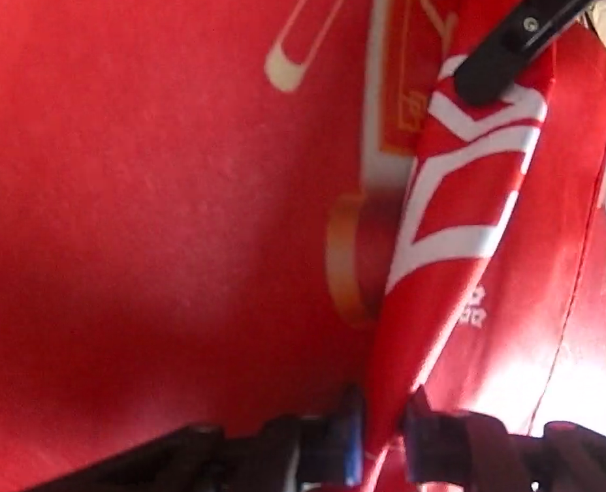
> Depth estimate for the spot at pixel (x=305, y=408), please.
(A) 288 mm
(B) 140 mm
(B) 140 mm
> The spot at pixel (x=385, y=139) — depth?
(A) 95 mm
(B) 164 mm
(B) 164 mm
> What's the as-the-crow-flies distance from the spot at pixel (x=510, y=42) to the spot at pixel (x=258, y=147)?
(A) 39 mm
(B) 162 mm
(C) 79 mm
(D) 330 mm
(C) 79 mm
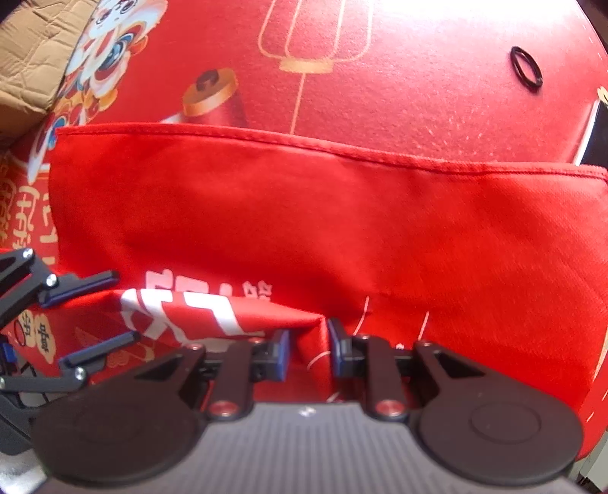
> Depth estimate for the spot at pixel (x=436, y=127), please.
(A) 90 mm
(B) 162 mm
(B) 162 mm
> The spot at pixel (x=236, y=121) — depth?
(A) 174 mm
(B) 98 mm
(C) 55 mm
(A) 174 mm
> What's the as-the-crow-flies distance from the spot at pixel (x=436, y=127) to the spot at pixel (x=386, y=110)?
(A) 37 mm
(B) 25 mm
(A) 37 mm
